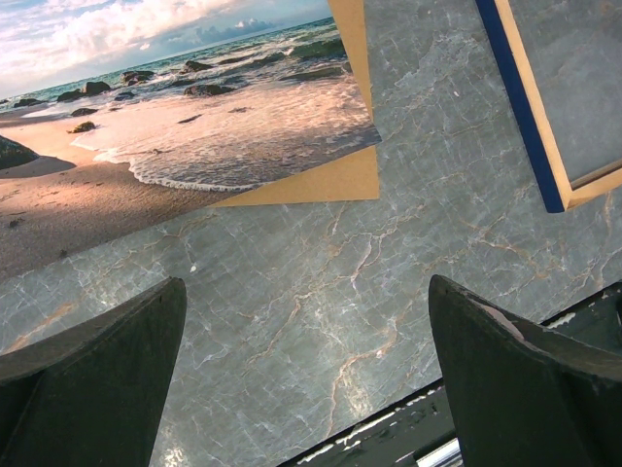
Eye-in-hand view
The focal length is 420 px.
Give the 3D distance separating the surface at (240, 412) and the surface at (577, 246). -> 0.346 meters
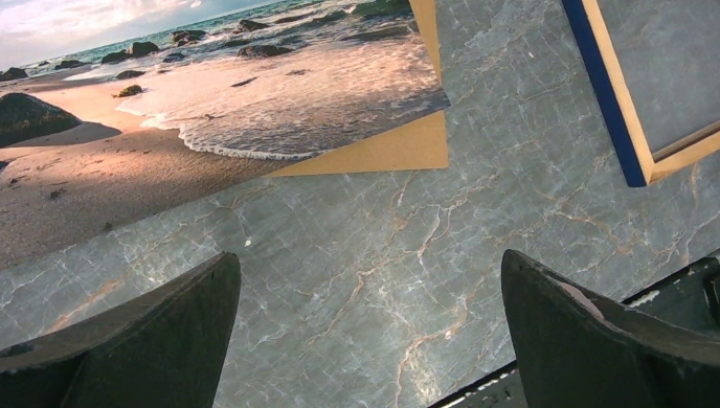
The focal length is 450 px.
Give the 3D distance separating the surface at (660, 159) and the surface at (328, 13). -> 0.305 meters
